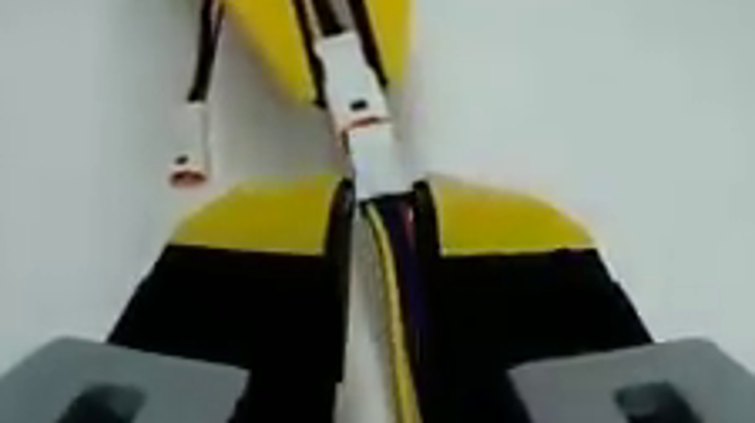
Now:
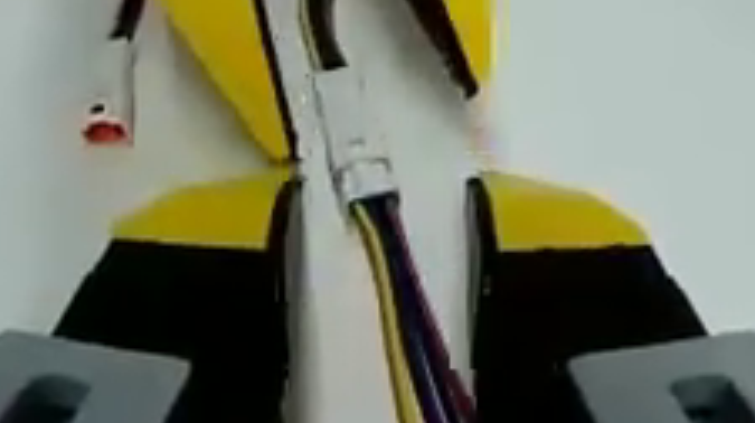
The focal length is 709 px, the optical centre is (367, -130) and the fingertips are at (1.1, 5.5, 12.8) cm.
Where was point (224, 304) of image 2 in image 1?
[282, 311]
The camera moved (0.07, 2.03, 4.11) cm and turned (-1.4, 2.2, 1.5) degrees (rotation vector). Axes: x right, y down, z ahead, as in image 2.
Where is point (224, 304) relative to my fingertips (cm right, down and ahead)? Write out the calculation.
Match in image 1: (282, 311)
Lens distortion: too large to triangulate
Depth by eye ≈ 7.3 cm
Right of the camera ≈ -1.7 cm
Down from the camera ≈ 5.3 cm
From the fingertips = (right, down, depth) - fingertips = (-1.7, 5.3, 7.3) - (1.1, 5.5, 12.8) = (-2.8, -0.2, -5.5) cm
Would the fingertips close on that exact spot? no
